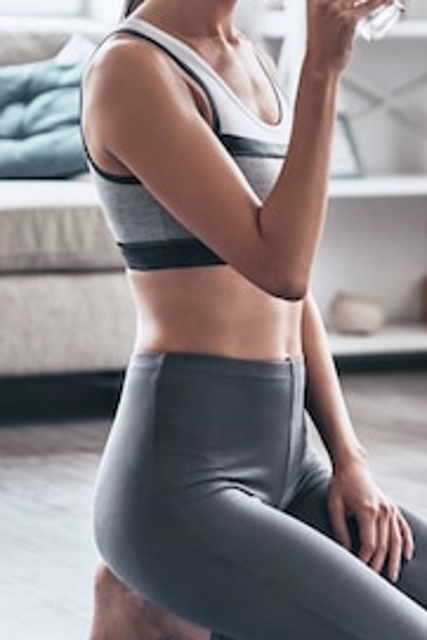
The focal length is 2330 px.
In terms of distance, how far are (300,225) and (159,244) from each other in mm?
197

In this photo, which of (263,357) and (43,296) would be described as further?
(43,296)

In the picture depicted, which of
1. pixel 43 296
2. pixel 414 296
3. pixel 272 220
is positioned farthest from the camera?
pixel 414 296

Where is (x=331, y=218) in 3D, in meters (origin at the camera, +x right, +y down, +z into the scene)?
(0.30, -0.26, 5.92)

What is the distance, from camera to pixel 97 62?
2517 millimetres

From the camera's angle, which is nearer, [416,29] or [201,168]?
[201,168]

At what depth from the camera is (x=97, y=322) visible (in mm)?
4992

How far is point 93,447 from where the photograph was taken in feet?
15.3

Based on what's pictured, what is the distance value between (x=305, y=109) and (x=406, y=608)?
53 cm

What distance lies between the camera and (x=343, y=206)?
5968 millimetres

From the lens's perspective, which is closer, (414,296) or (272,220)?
(272,220)

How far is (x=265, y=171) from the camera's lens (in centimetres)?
256

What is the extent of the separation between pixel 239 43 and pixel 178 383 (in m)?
0.43

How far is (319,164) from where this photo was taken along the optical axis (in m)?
2.39

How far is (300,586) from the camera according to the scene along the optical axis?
240 centimetres

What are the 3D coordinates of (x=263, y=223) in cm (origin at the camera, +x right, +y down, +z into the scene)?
(5, -10, 240)

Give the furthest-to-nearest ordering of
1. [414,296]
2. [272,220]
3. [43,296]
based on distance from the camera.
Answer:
[414,296], [43,296], [272,220]

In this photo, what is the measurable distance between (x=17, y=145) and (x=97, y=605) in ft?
9.02

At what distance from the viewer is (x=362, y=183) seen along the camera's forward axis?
221 inches

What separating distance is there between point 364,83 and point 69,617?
297cm

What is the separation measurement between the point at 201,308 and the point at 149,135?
204 millimetres

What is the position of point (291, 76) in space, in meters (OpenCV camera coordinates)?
(0.18, -0.57, 5.47)

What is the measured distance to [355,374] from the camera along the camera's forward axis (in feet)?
18.8
